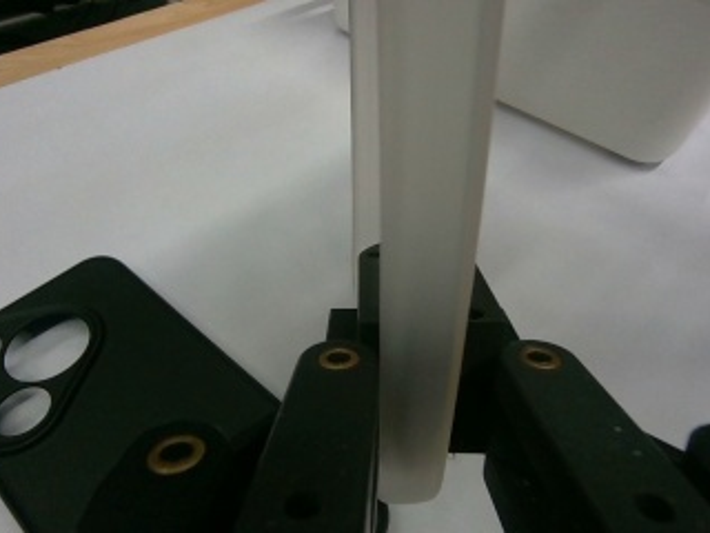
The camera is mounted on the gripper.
1. The black phone case at [85, 376] is it farther from camera than the spot at pixel [677, 192]? Write 1 for yes and 0 for no.
0
2. From where this photo was taken, how far away is the spot at pixel [402, 78]? Tell me briefly.
0.053 m or so.
3. Range to the spot at pixel [624, 260]? Tell me briefly.
The depth is 0.226 m.
4. Depth of the spot at pixel [513, 378] from the viewer? Tell me briefly.
It's 0.071 m away.
5. Measure how far the black phone case at [85, 376] and the spot at pixel [624, 260] are from each other. Tell me briefly.
It comes to 0.234 m.
